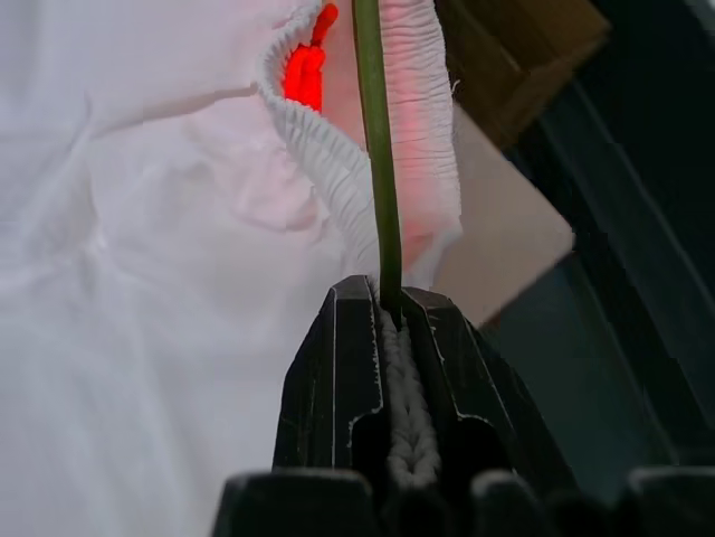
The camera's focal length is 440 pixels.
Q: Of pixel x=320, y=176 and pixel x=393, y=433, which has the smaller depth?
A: pixel x=393, y=433
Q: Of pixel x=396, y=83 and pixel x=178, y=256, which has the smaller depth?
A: pixel x=396, y=83
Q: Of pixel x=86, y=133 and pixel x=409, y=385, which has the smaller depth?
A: pixel x=409, y=385
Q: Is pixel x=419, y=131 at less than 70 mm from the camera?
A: No.
